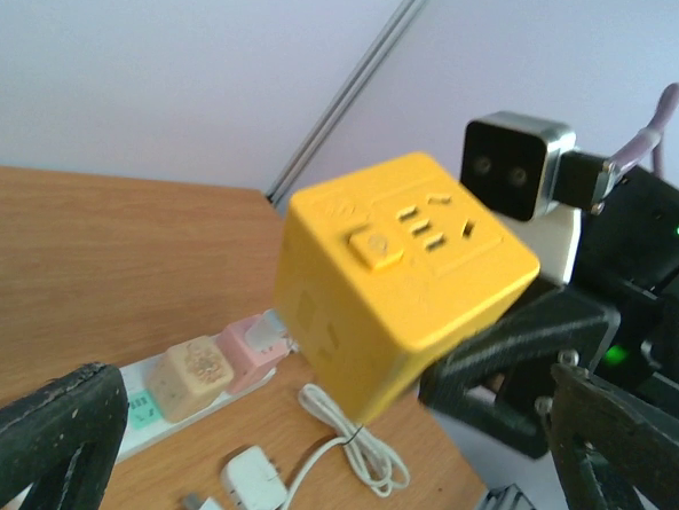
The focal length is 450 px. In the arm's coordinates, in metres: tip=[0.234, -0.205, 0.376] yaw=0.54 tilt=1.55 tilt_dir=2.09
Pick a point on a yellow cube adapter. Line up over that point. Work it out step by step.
Yellow cube adapter: at (396, 266)
Going straight down, the gripper lands: below the picture
Error right in the picture ≈ 0.009 m
Error up in the picture ≈ 0.036 m
Picture right, in the arm's axes = (cos(yaw), sin(yaw)) = (cos(0.54), sin(0.54)) = (0.858, 0.514)
Picture up, in the arm's axes = (-sin(yaw), cos(yaw)) = (-0.514, 0.858)
Move = error right × picture right + error up × picture up = 0.009 × (0.858, 0.514) + 0.036 × (-0.514, 0.858) = (-0.011, 0.036) m
New position = tip + move = (0.234, -0.205) + (-0.011, 0.036) = (0.223, -0.169) m
Length of the move = √((-0.011)² + 0.036²) = 0.038 m
Lined up already (within 0.02 m)? 0.038 ≥ 0.02, so no
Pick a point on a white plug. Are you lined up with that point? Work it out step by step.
White plug: at (251, 480)
Going straight down, the gripper lands: below the picture
Error right in the picture ≈ 0.141 m
Error up in the picture ≈ 0.216 m
Picture right, in the arm's axes = (cos(yaw), sin(yaw)) = (cos(0.54), sin(0.54)) = (0.858, 0.514)
Picture up, in the arm's axes = (-sin(yaw), cos(yaw)) = (-0.514, 0.858)
Move = error right × picture right + error up × picture up = 0.141 × (0.858, 0.514) + 0.216 × (-0.514, 0.858) = (0.010, 0.258) m
New position = tip + move = (0.234, -0.205) + (0.010, 0.258) = (0.244, 0.053) m
Length of the move = √(0.010² + 0.258²) = 0.258 m
Lined up (within 0.02 m)? 0.258 ≥ 0.02, so no
